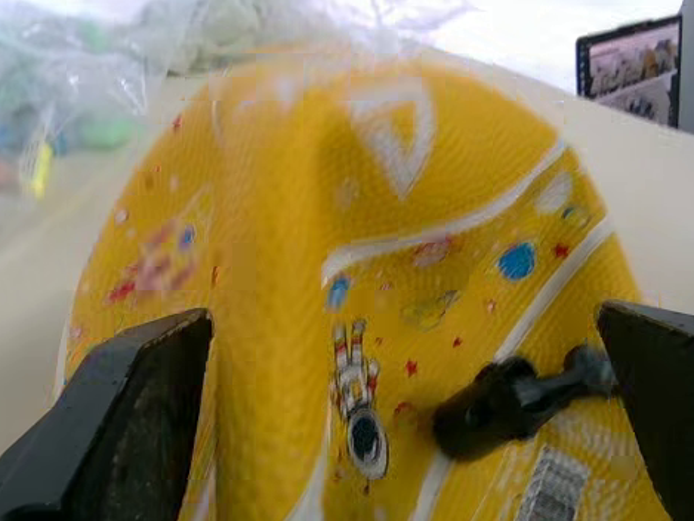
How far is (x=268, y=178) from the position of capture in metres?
0.088

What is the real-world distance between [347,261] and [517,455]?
7.5 centimetres

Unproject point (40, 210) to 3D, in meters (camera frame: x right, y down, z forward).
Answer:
(-0.162, -0.026, 0.310)

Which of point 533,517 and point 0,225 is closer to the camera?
point 533,517

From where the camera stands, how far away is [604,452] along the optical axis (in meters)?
0.153

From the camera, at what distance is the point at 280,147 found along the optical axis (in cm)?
9.1

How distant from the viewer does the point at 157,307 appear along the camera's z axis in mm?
129

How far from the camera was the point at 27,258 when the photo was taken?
0.939 ft

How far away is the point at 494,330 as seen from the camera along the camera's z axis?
16.6 cm

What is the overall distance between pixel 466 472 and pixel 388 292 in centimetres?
4.9

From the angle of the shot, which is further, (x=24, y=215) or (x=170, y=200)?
(x=24, y=215)

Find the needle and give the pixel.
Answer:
(505,398)

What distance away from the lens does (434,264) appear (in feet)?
0.458

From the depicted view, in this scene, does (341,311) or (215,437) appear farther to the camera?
(341,311)

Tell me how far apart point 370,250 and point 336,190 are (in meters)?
0.021

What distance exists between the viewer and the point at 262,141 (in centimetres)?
9.2

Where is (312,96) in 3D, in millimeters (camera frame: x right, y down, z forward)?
(-6, -27, 98)

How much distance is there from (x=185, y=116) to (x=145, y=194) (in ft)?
0.073
